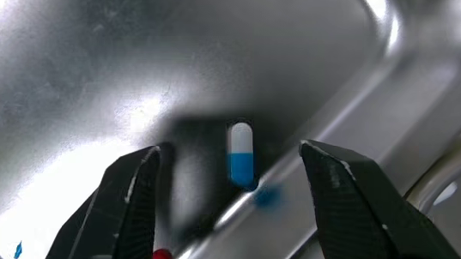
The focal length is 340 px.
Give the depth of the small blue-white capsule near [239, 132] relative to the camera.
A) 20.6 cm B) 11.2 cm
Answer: B
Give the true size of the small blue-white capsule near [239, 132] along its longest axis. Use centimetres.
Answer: 2.1 cm
